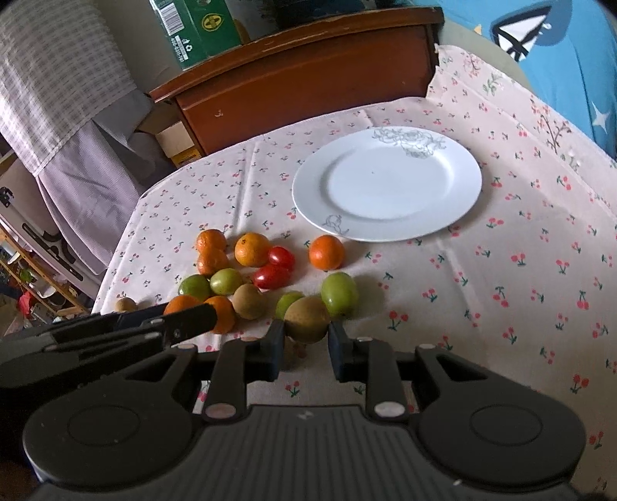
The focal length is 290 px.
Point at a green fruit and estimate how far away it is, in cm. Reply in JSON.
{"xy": [339, 291], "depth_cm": 19.5}
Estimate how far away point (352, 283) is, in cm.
20.0
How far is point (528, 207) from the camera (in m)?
0.21
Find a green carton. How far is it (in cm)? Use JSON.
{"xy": [200, 28], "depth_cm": 30.0}
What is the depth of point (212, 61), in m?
0.34
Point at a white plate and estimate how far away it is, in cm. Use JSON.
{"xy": [380, 183], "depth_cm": 28.7}
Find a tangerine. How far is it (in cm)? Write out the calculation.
Pixel: (326, 251)
Opposite edges: (308, 252), (344, 252)
Apparent span = 344 - 308 = 36 px
Actual span ≈ 2.9 cm
Depth = focal length × actual span / apparent span = 290 × 2.9 / 36 = 23.4 cm
